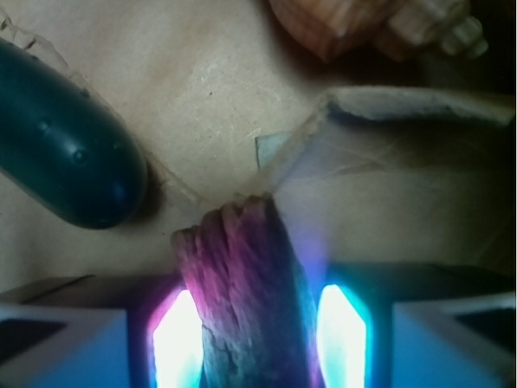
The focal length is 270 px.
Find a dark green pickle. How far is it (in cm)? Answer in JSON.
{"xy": [69, 145], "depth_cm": 3.9}
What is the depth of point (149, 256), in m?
0.061
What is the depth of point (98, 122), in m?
0.043
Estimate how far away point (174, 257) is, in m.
0.061
